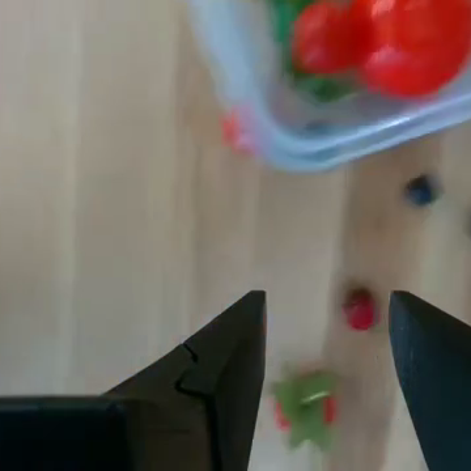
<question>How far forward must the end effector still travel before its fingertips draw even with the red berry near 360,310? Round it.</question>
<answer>9 centimeters from the fingertips.</answer>
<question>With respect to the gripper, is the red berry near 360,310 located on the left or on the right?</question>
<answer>Right.</answer>
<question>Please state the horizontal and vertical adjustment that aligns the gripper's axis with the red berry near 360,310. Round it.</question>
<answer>Aligning the claw with the red berry near 360,310 in gripper coordinates takes 2 centimeters right and 5 centimeters down.</answer>
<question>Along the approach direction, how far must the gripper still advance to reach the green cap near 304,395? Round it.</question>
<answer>Close to 9 centimeters.</answer>
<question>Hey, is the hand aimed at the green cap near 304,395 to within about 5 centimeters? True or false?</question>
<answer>false</answer>
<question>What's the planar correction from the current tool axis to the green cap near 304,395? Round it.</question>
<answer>Move the gripper 1 centimeter to the left and 10 centimeters down.</answer>
